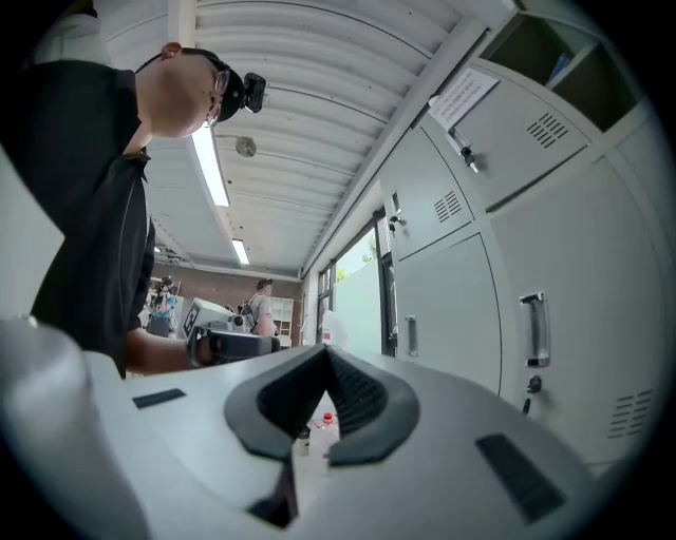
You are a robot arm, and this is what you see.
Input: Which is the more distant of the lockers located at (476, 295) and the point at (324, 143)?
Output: the point at (324, 143)
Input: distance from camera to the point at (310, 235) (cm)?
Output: 322.0 centimetres
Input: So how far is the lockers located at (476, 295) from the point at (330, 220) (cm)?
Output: 259.3 centimetres
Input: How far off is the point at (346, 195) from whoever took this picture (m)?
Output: 2.005 metres
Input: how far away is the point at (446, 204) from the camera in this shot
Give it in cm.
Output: 33.6 centimetres
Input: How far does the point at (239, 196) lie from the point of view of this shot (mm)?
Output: 2110 millimetres
